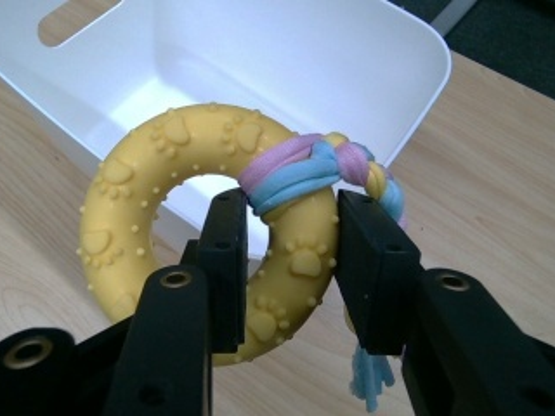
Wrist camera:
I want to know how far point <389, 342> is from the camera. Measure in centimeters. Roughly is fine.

The camera is 8 cm from point <389, 342>.

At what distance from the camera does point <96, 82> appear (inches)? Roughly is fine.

That's 13 in.

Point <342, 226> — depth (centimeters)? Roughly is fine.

The camera is 10 cm from point <342, 226>.

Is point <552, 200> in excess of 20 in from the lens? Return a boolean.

False

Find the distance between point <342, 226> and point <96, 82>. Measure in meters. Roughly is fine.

They're about 0.31 m apart.

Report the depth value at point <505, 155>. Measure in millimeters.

I'd estimate 368 mm.

